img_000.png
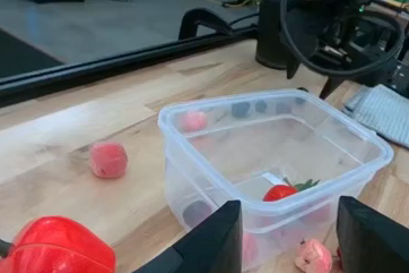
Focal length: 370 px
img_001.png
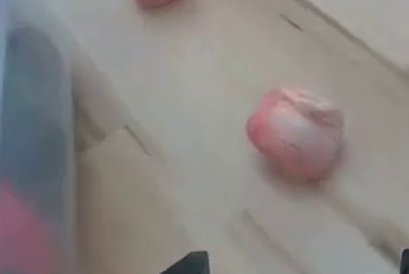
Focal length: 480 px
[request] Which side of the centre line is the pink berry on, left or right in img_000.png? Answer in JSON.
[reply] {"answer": "left"}
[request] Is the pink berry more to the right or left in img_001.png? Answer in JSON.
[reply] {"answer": "right"}
